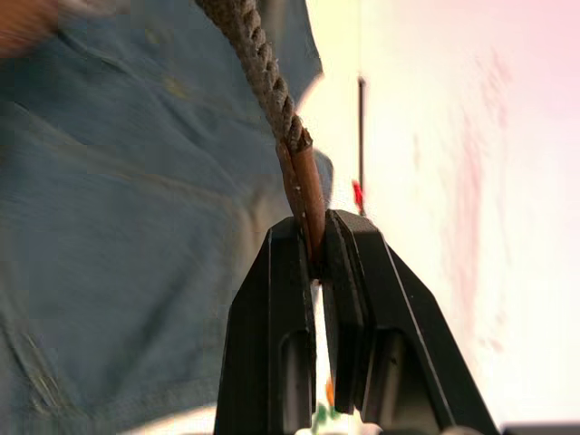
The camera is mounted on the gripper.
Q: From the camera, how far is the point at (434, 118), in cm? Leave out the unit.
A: 58.2
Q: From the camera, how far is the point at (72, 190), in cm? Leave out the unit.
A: 18.9
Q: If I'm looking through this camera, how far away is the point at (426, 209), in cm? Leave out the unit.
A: 59.5
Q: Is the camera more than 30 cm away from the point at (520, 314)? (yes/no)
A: Yes
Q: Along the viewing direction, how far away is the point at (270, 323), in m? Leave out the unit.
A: 0.061
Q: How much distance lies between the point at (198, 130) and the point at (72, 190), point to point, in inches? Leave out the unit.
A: 4.1
